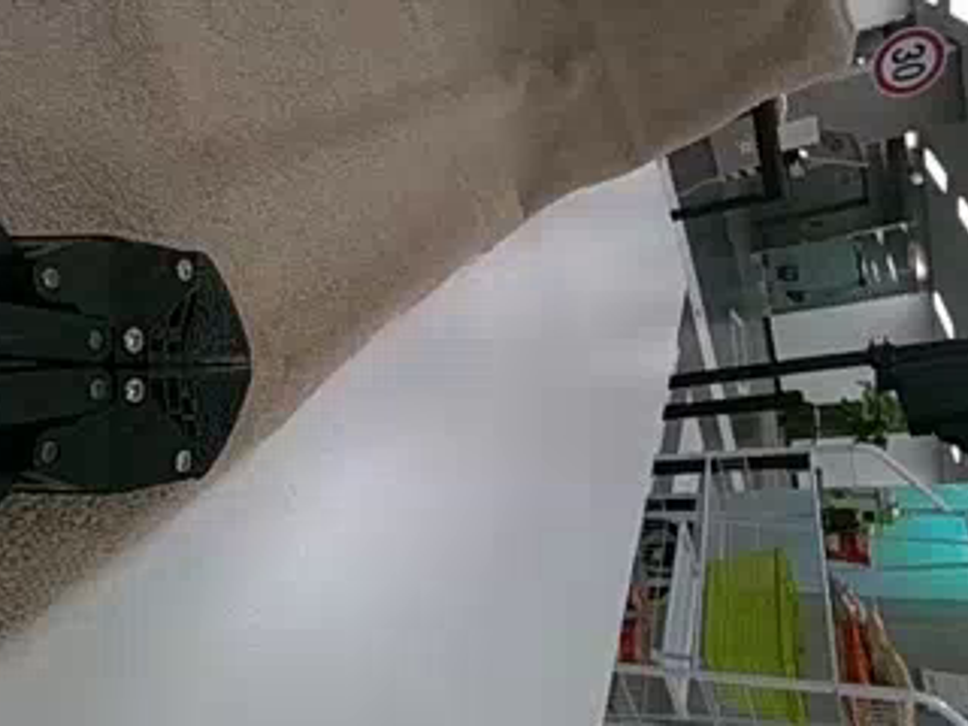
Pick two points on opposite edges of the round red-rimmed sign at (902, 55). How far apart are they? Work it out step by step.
Real size ≈ 44.8 cm
Edges: (887, 40), (930, 83)
Apparent size = sqrt((930 - 887)^2 + (83 - 40)^2) = 61 px
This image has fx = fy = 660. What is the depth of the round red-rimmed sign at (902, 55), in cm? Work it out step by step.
Depth = focal length * real size / apparent size = 660 * 44.8 / 61 = 484.7 cm
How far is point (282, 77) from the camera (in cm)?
26.9
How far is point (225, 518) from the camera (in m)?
0.216
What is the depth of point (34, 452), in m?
0.135
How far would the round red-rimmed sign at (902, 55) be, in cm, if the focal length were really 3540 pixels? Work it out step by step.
Depth = focal length * real size / apparent size = 3540 * 44.8 / 61 = 2599.9 cm
